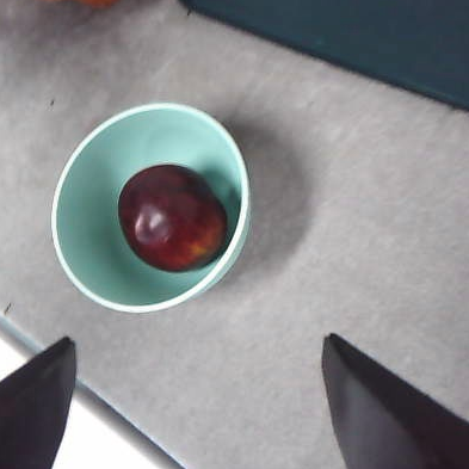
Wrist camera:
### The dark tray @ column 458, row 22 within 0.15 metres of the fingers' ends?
nope

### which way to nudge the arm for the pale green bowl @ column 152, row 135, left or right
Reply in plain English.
That's left.

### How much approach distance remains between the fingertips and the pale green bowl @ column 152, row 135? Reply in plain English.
Around 0.225 metres to go.

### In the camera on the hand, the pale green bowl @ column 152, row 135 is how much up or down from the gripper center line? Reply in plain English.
Should be 0.003 metres up.

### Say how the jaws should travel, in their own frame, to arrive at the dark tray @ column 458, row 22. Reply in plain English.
Go 0.150 metres right, 0.068 metres up and 0.226 metres forward.

